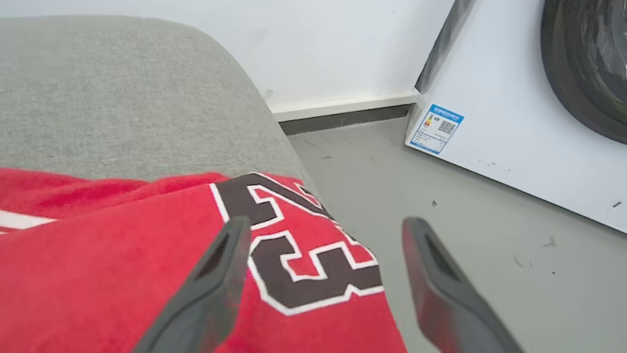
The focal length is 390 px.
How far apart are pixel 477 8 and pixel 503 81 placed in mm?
157

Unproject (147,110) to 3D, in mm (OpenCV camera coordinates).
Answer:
(-117, -46, 272)

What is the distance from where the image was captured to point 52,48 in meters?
0.29

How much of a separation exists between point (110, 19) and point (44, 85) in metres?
0.12

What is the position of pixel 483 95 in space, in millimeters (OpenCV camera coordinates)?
(357, -169, 804)

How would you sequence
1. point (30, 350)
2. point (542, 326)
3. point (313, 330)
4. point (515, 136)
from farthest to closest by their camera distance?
point (515, 136)
point (542, 326)
point (313, 330)
point (30, 350)

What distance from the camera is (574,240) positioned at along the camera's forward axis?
90.9 cm

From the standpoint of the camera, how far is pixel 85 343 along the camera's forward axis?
0.13 m

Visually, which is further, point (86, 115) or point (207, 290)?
point (86, 115)

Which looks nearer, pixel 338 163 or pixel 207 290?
pixel 207 290

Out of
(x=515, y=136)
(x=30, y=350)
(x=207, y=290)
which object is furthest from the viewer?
(x=515, y=136)

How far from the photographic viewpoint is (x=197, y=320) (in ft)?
0.24

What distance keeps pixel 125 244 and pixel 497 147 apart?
0.88 metres

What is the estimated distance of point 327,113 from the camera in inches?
34.17

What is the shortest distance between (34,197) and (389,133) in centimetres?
90.3

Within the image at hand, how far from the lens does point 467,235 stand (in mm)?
843

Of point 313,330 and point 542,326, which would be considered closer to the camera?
point 313,330

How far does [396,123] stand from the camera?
104.6cm

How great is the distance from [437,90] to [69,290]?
81.2 centimetres

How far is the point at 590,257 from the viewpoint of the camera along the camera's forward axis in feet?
2.90

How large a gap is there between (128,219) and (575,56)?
0.77 metres

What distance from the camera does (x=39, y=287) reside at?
0.14 meters

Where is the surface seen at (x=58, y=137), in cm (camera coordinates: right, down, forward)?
(-15.3, -2.3, 23.0)
